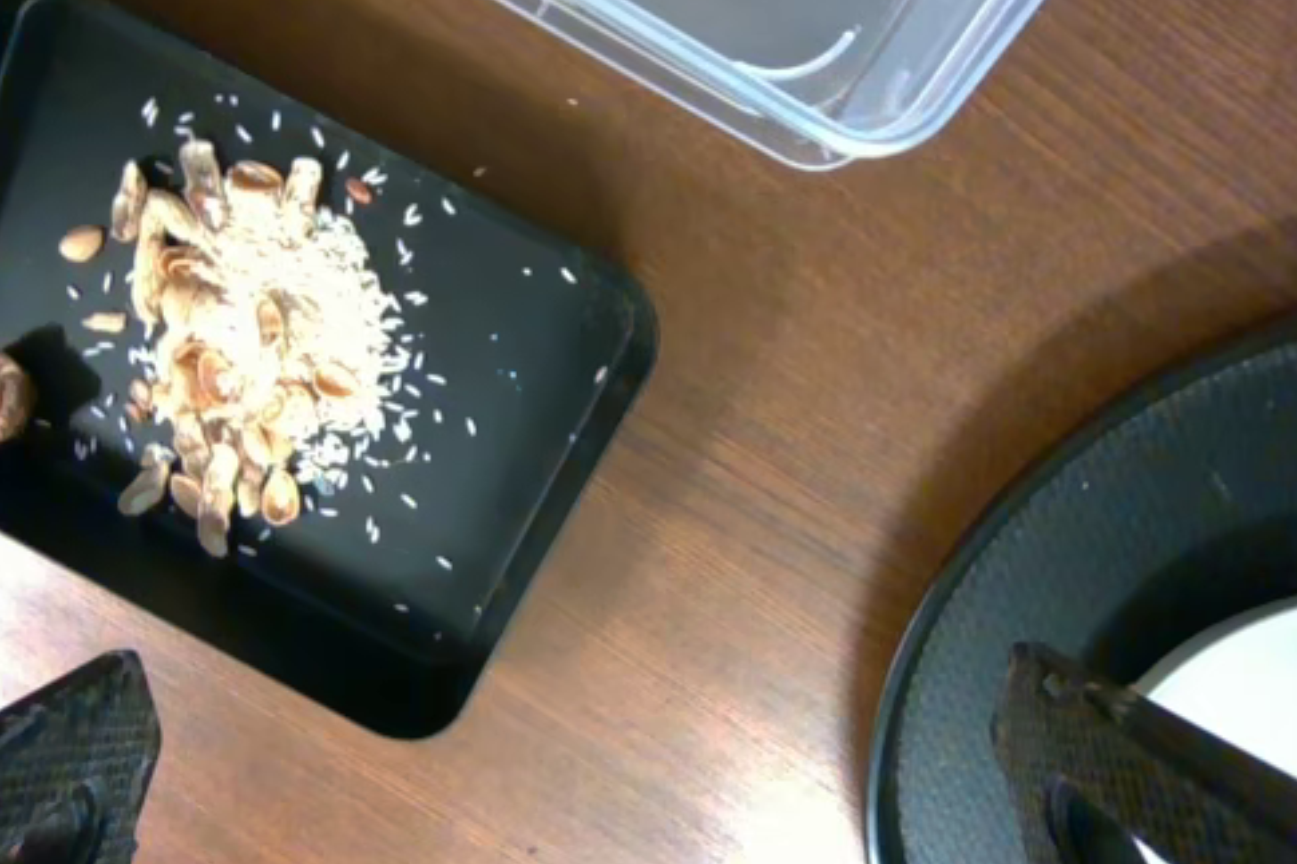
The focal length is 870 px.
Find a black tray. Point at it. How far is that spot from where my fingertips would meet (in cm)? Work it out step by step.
Where the fingertips would meet: pixel (575, 696), depth ≈ 9.5 cm
Black tray: pixel (20, 68), depth ≈ 30.8 cm
Forward = object depth - fingertip depth = 30.8 - 9.5 = 21.3 cm
Right of the fingertips ≈ -20.1 cm
Down from the fingertips ≈ -14.9 cm
Straight-line distance = √(forward² + right² + down²) = √(21.3² + (-20.1)² + (-14.9)²) = 32.9 cm
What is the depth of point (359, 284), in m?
0.311
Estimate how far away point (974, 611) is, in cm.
31.2
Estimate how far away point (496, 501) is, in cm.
32.7
